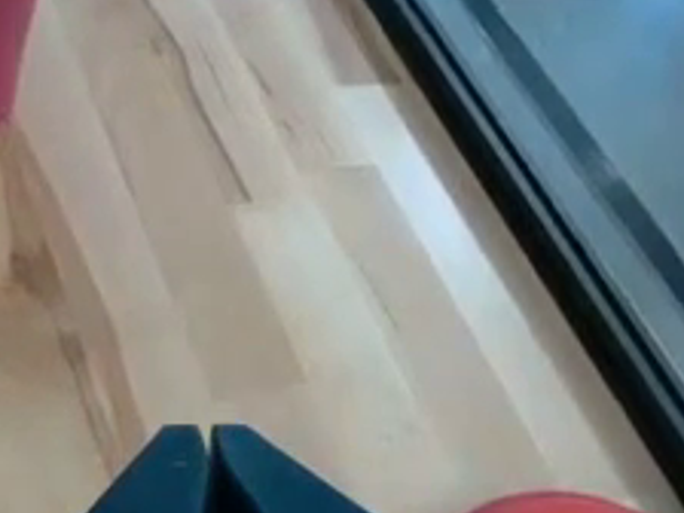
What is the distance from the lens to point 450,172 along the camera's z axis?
526mm

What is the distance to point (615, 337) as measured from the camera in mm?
471

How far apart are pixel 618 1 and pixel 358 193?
6.890 ft

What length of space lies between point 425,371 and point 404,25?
218 millimetres

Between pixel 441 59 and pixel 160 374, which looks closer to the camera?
pixel 160 374

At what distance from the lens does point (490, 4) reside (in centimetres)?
225.4

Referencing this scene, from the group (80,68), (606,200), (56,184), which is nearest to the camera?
(56,184)

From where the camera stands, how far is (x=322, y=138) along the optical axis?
0.51 m

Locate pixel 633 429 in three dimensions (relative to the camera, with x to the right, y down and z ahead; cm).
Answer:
(12.3, 7.5, 46.2)

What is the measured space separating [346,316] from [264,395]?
60 mm

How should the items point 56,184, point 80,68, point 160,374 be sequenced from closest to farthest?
point 160,374, point 56,184, point 80,68

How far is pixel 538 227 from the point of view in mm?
499

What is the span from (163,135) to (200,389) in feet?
0.45

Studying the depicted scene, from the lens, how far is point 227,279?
0.43 meters

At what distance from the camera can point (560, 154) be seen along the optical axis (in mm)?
2012

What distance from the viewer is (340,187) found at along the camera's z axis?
1.615 feet

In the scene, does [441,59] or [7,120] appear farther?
[441,59]

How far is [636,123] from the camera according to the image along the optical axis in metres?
2.16

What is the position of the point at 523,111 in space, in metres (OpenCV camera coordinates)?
(0.336, -0.278, 2.054)

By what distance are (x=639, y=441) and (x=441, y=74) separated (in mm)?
211

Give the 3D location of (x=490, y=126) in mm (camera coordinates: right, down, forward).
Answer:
(71, -65, 534)

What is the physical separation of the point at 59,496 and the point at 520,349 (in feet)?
0.72

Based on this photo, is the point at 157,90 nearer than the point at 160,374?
No
